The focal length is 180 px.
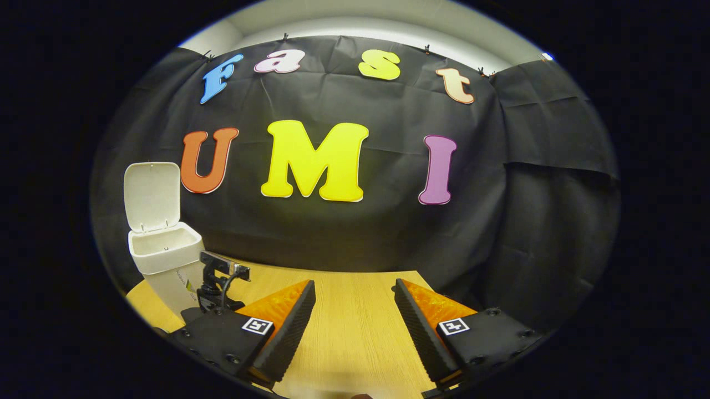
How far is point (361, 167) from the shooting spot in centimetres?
59.1

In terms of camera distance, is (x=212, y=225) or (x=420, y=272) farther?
(x=420, y=272)

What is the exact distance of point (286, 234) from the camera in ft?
2.024

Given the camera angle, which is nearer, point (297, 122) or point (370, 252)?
point (297, 122)

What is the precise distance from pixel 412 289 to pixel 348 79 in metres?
0.778

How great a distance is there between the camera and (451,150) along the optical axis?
60.2 centimetres

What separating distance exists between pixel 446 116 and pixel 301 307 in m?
0.810

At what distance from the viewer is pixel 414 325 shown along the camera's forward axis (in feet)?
0.277

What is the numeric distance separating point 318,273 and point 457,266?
2.166 feet

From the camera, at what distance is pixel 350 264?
0.685m

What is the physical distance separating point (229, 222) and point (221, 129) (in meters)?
0.438

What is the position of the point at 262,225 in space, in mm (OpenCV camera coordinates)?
(-358, 87, 596)

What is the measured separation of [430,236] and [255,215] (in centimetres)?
70.1

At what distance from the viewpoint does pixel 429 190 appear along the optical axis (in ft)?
2.049

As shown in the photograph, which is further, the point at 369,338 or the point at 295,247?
the point at 295,247

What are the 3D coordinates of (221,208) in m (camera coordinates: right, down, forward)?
(-0.539, 0.013, 0.553)

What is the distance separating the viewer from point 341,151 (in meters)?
0.574

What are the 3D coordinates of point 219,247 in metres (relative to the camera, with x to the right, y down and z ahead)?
(-0.610, 0.212, 0.586)

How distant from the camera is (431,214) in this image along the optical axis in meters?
0.655

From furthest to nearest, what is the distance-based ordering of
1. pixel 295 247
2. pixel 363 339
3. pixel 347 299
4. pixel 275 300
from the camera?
pixel 295 247 → pixel 347 299 → pixel 363 339 → pixel 275 300

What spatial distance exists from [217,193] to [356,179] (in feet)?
1.824

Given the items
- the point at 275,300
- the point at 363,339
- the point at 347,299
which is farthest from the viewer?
the point at 347,299

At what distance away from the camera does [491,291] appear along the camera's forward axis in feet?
1.939
